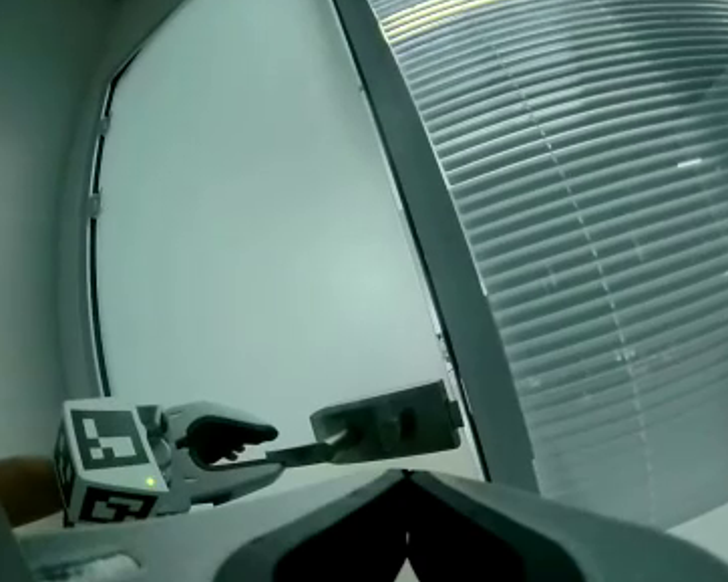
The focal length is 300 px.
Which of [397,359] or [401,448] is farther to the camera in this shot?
[397,359]

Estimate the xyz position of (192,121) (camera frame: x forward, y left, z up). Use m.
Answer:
(0.618, 0.399, 0.385)

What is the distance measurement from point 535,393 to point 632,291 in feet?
0.569

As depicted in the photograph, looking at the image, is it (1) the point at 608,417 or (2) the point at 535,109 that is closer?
(1) the point at 608,417

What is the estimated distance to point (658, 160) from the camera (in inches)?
10.71

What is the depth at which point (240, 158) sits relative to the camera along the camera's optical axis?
531 mm

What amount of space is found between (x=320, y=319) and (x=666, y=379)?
0.463m

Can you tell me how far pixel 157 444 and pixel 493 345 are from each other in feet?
1.162

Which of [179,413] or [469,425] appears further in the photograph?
[469,425]

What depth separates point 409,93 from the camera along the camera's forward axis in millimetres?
410

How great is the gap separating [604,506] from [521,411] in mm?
176

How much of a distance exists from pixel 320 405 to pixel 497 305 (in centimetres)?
28.0

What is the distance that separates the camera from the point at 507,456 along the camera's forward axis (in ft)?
1.015

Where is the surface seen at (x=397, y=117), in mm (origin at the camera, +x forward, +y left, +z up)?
(411, -43, 253)

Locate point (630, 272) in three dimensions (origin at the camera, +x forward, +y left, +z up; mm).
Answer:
(280, -315, 27)

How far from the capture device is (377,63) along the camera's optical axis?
43.7 centimetres

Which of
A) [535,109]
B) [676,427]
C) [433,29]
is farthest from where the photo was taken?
[433,29]

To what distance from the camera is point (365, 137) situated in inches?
17.01

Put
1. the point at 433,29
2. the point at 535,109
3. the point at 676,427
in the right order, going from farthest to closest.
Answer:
the point at 433,29 > the point at 535,109 > the point at 676,427

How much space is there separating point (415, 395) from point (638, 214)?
0.352 m

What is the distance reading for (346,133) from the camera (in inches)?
17.54

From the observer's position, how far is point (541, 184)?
0.333 meters

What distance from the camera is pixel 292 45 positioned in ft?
1.716
